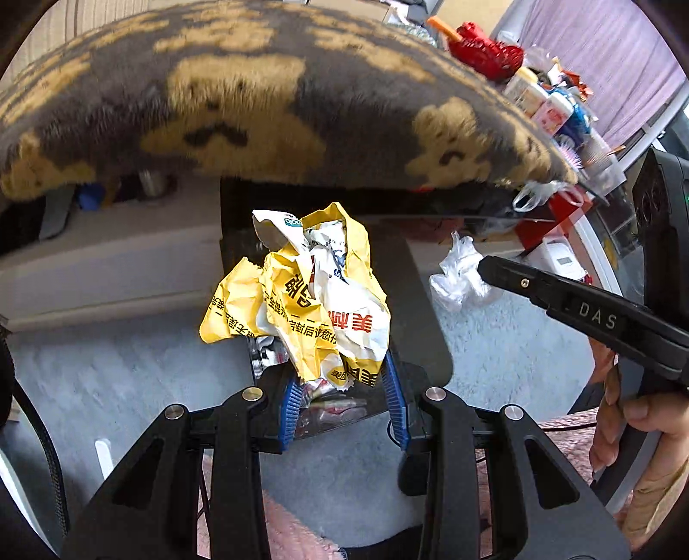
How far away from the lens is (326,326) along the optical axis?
100mm

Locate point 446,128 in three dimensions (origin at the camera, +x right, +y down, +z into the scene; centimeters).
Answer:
(8.2, -12.1, 17.9)

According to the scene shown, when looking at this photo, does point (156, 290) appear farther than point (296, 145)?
Yes

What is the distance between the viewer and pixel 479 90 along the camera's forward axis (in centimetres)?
26.8

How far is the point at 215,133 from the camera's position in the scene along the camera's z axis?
0.428 ft

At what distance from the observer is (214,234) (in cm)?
25.9

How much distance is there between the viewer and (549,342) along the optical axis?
0.68 metres

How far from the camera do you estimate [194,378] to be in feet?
1.18

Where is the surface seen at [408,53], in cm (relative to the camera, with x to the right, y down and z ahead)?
(7.9, -28.0, 23.6)

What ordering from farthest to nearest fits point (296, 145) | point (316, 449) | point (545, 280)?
point (316, 449) → point (296, 145) → point (545, 280)

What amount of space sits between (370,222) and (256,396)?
25.9 cm

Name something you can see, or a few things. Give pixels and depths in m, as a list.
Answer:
- dark trash bin [424,310]: 0.276 m

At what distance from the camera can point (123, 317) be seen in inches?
13.47

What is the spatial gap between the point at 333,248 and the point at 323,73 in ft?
0.37

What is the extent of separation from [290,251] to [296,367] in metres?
0.05

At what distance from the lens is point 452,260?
0.17 m

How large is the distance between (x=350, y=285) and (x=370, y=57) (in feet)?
0.68

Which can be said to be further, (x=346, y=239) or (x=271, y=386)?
(x=346, y=239)
